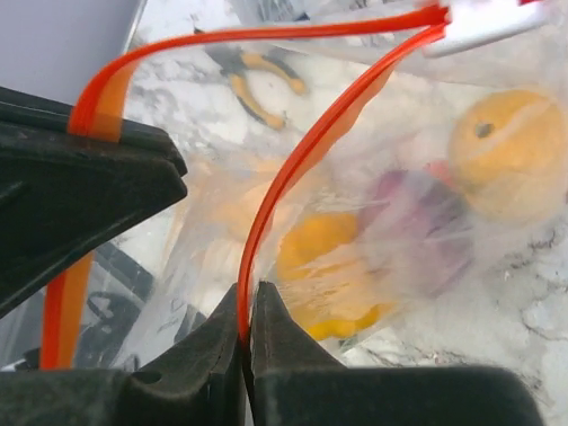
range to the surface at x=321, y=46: 41 centimetres
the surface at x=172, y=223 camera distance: 48 centimetres
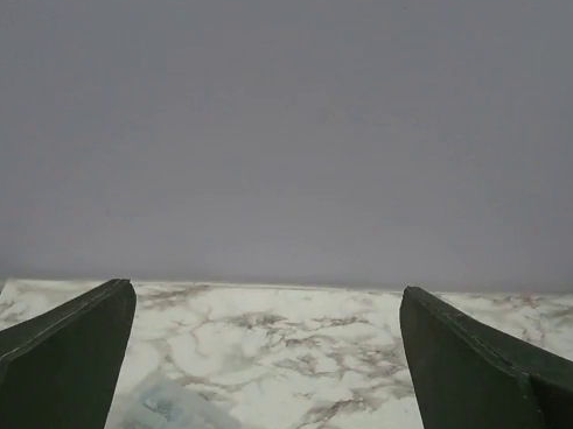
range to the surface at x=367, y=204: 75 centimetres
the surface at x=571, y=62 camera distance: 67 centimetres
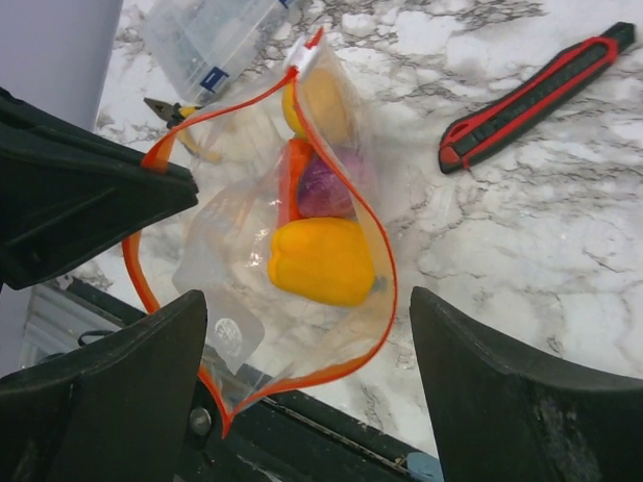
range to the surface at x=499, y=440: 7 centimetres
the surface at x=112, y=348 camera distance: 9 centimetres
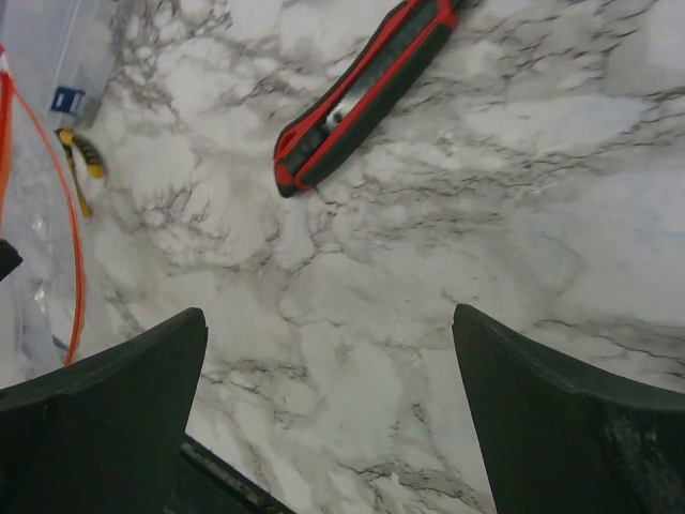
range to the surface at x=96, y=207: 44 centimetres
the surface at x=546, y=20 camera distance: 19 centimetres
